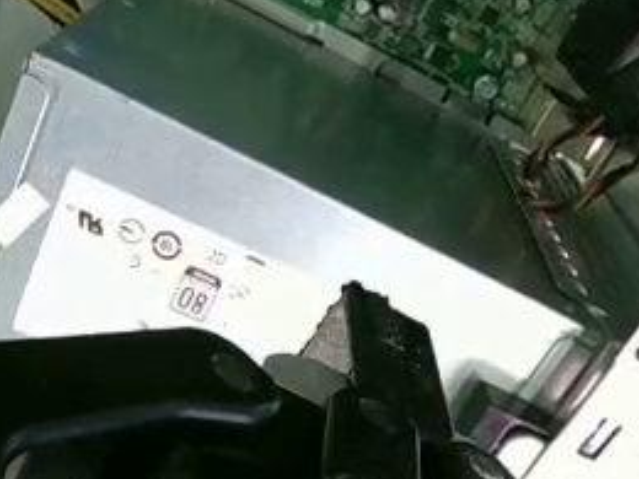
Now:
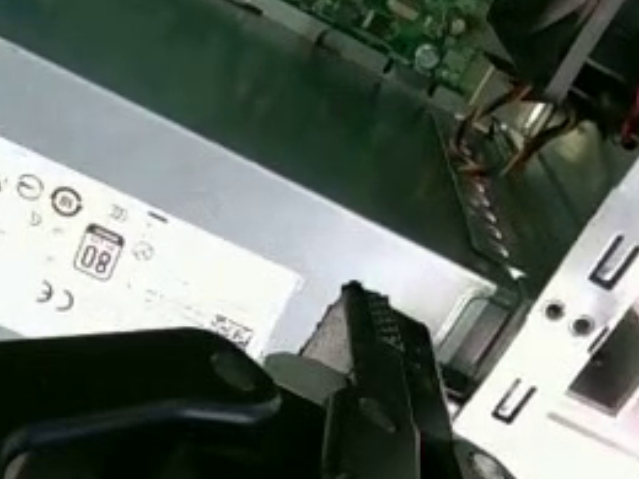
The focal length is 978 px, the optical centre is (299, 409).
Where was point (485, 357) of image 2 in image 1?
[568, 395]
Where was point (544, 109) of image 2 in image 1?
[605, 143]
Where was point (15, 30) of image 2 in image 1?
[121, 80]
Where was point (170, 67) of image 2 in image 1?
[259, 110]
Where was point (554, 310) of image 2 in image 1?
out of view
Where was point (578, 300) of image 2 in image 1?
out of view
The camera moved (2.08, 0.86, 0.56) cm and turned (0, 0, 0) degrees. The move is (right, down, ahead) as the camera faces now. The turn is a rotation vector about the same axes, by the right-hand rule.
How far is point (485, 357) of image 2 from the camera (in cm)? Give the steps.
Match in image 1: (568, 395)
Lens distortion: small
Corrected for the turn = (568, 395) rotated by (0, 0, 0) degrees = (568, 395)
Shift in x = 568 - 485 = 83 px
Pixels from centre = 568 - 299 = 269 px
Depth = (focal length * move right - pixels from centre * move ahead) / shift = (978 * 2.08 - 269 * 0.56) / 83 = (2034.24 - 150.64) / 83 = 1883.6 / 83 = 22.7 cm
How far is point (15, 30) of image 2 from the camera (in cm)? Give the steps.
Match in image 1: (121, 80)
Lens distortion: small
Corrected for the turn = (121, 80) rotated by (0, 0, 0) degrees = (121, 80)
Shift in x = 121 - 15 = 106 px
Pixels from centre = 121 - 299 = -178 px
Depth = (focal length * move right - pixels from centre * move ahead) / shift = (978 * 2.08 - (-178) * 0.56) / 106 = (2034.24 - (-99.68)) / 106 = 2133.92 / 106 = 20.1 cm
